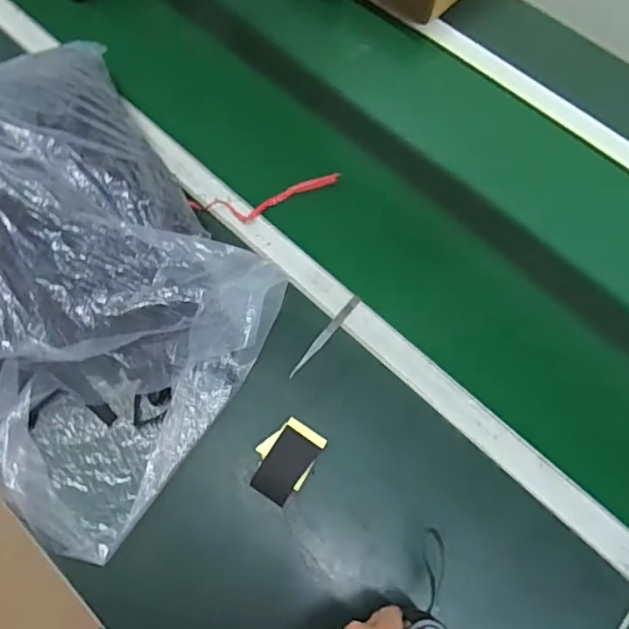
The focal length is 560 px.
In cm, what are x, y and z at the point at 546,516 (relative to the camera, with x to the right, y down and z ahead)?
(24.2, 21.1, 61.7)

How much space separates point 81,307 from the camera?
517 mm

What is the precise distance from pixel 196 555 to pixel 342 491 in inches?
6.51

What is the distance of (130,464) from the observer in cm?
61.9

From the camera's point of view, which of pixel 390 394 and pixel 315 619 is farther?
pixel 390 394

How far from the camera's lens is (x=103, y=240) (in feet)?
1.71

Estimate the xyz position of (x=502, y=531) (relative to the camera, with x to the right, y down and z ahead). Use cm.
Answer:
(19.5, 22.5, 61.3)

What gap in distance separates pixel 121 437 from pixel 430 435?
343 mm

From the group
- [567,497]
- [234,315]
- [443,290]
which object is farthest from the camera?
[443,290]

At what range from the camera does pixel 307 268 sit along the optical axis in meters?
0.72

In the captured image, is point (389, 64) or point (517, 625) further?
point (389, 64)

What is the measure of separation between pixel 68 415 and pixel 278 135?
53.0 cm

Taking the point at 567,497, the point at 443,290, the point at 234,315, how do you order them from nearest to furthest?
the point at 234,315 → the point at 567,497 → the point at 443,290

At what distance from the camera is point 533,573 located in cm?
60.6

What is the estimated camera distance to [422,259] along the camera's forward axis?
84.1cm

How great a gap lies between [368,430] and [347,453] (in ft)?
0.11

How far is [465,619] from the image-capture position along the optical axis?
0.59m

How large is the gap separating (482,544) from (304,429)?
217mm

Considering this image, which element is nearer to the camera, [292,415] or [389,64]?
[292,415]

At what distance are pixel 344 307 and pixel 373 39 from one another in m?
0.48

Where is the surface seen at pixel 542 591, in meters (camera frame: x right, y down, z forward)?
(0.230, 0.280, 0.601)

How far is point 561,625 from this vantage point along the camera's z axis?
0.59 metres

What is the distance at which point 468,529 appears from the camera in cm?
60.5
